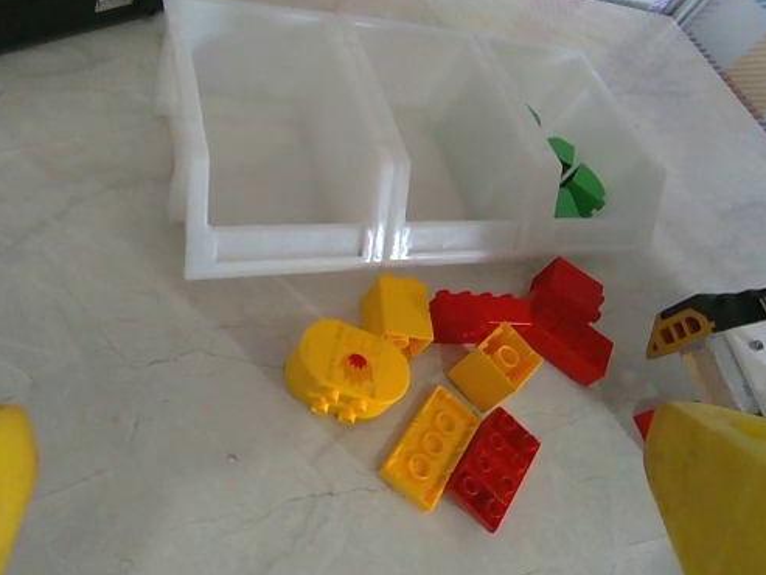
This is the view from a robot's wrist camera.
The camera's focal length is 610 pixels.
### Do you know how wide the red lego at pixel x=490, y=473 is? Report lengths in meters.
About 0.035 m, judging by the image.

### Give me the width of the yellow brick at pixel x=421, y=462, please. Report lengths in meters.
That'd be about 0.032 m.

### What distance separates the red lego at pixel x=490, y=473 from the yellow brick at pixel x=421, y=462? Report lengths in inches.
Best guess: 1.5 in.

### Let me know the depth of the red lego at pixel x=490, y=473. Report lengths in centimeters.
The red lego at pixel x=490, y=473 sits about 32.8 cm away.

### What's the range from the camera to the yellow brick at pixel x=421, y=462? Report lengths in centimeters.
It's 32.9 cm away.

